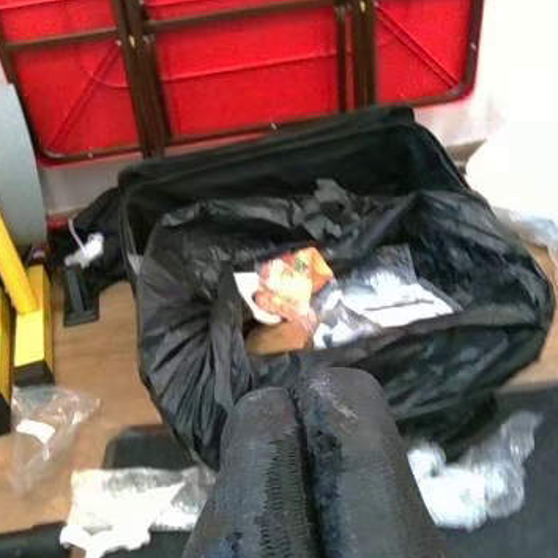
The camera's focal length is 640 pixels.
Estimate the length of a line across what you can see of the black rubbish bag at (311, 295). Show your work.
Real span ≈ 48.2 cm
Endpoints: (137, 317), (538, 267)
Span in pixels = √((538 - 137)² + (317 - 267)²) = 404 px
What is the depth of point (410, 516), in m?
0.067
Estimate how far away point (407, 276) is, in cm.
90.1
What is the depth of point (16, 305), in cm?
106.4
